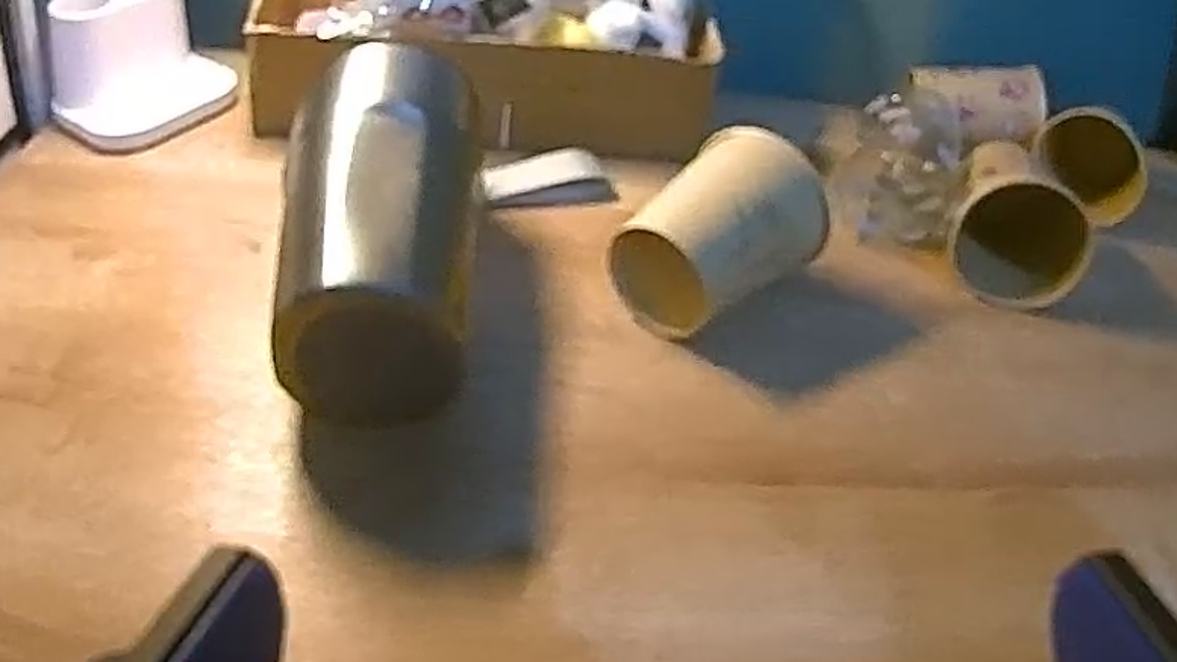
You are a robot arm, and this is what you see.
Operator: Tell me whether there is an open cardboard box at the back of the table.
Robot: Yes, there is an open cardboard box at the back of the table.
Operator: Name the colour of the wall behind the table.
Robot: Blue
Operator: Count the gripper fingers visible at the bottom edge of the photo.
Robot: Two
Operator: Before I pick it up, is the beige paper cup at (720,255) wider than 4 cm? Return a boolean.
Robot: true
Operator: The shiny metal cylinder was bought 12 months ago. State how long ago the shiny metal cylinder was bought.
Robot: 12 months ago
